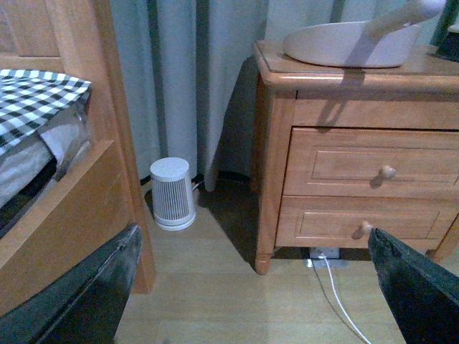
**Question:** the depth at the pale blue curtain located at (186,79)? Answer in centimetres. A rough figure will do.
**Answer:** 76

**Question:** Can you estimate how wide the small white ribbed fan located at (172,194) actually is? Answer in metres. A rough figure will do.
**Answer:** 0.12

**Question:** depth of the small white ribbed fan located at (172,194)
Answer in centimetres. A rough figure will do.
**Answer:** 81

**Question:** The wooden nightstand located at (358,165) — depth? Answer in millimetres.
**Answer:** 517

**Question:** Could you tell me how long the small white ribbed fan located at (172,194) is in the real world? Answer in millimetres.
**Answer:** 221

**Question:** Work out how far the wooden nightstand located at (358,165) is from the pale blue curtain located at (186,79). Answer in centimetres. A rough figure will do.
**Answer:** 49

